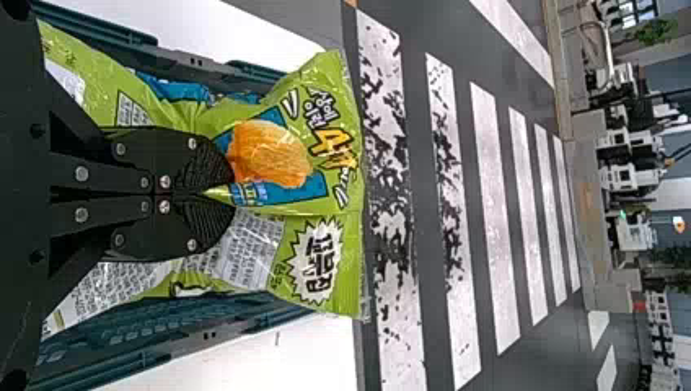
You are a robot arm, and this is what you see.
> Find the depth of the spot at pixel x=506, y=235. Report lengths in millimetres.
around 3196 mm
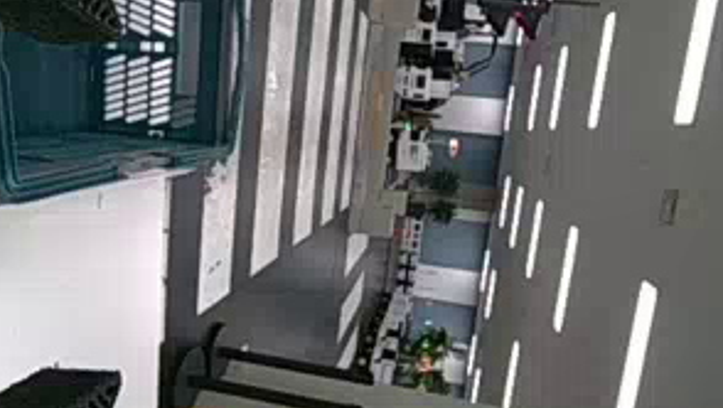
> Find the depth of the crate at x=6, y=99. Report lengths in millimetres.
around 236 mm
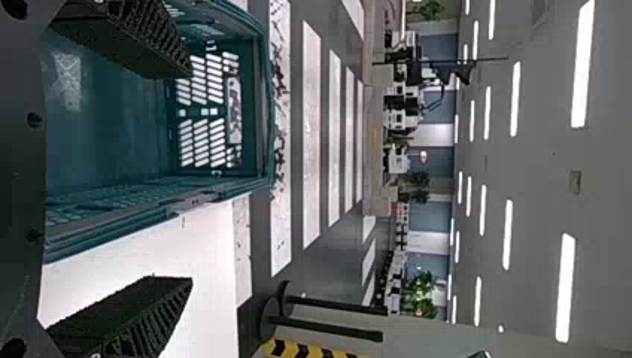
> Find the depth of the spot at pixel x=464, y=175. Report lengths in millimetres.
around 11266 mm
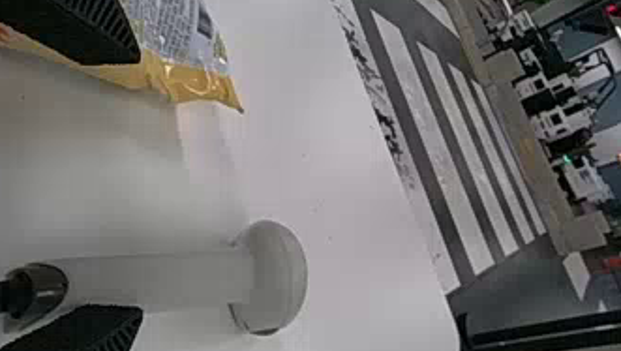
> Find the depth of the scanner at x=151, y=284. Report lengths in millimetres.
around 204 mm
